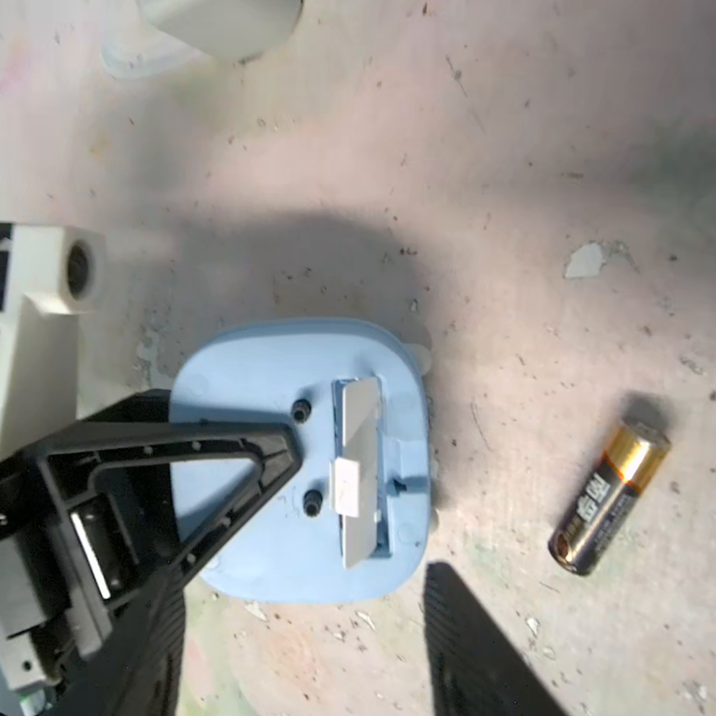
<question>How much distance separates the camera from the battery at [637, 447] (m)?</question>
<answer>0.140 m</answer>
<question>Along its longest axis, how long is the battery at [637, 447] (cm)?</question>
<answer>5.0 cm</answer>
